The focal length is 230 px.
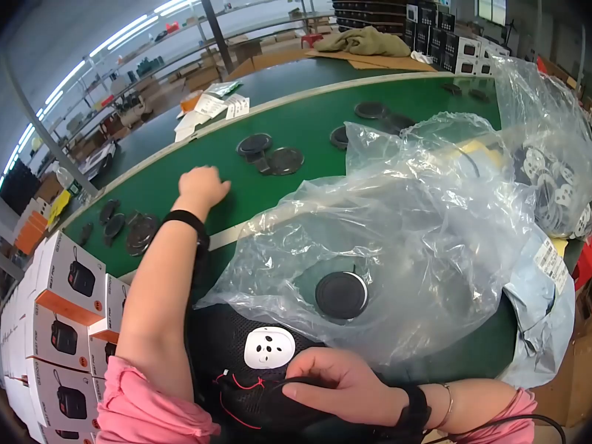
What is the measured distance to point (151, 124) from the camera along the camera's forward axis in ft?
2.678

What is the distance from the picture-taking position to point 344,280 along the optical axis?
11.61 inches

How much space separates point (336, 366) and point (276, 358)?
0.089 m

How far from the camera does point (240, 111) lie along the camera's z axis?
2.182ft

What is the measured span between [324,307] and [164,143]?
776mm

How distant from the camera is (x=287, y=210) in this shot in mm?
336

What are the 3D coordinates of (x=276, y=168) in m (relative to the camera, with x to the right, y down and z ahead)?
(-0.043, -0.116, 0.486)

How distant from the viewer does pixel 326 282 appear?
0.301 m

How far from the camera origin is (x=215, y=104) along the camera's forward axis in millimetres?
703

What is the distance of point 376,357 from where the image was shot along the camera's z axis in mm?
239

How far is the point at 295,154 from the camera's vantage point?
501mm

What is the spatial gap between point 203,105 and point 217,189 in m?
0.558

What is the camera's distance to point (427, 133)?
0.253m

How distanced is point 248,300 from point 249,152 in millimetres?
370

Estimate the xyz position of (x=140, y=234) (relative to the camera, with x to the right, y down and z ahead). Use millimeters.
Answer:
(-359, 26, 437)

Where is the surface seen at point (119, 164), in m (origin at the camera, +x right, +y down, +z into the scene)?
(-0.766, -0.253, 0.743)
